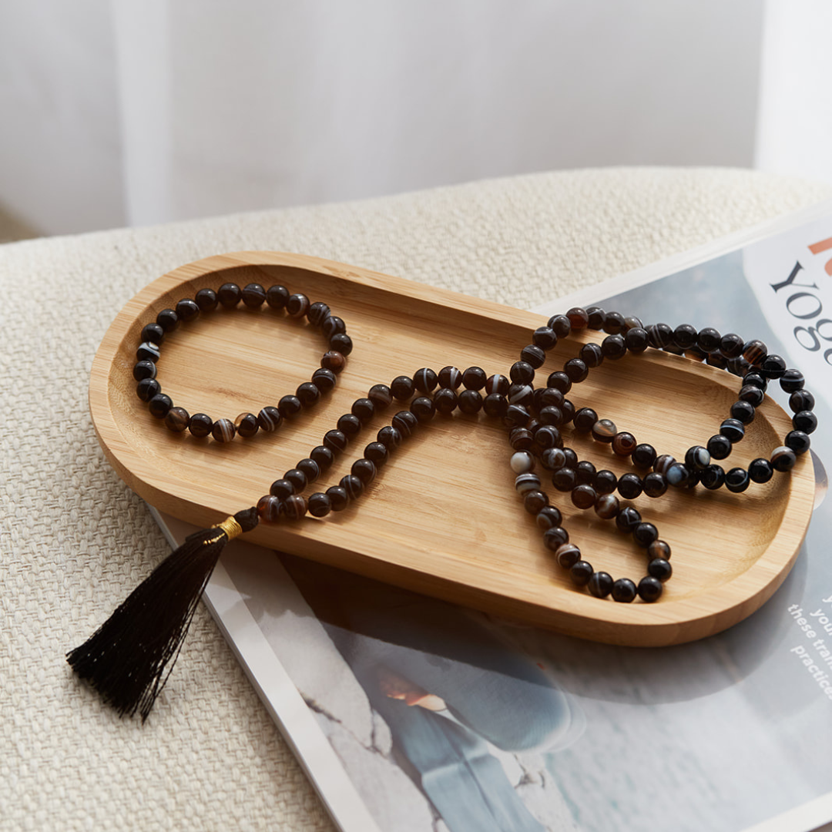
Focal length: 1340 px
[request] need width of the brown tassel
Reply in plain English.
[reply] The breadth of the brown tassel is about 0.8 in.
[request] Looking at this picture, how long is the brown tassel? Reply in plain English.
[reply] The true length of the brown tassel, not its pixel size, is 2.8 in.
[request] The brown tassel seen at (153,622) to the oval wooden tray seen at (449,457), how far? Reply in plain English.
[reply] A string stretched from the brown tassel seen at (153,622) to the oval wooden tray seen at (449,457) would measure 4.3 in.
